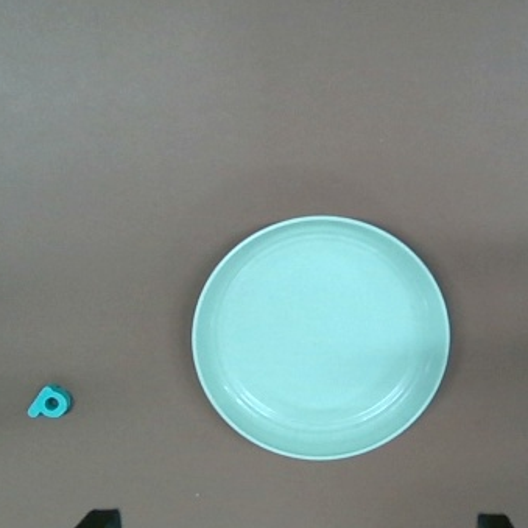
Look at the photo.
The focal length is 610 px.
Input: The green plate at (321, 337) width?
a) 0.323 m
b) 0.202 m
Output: b)
